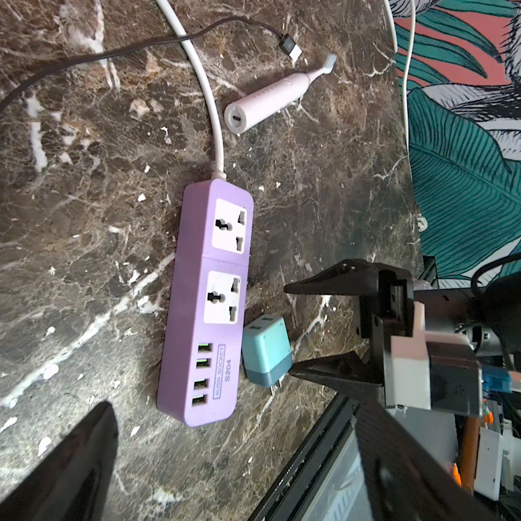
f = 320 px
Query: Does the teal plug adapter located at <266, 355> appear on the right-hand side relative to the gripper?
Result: yes
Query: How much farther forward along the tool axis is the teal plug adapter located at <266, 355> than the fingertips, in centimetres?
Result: 12.8 centimetres
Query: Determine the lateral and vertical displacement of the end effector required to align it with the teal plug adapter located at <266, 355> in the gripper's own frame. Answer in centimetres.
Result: 2.5 centimetres right and 11.0 centimetres down
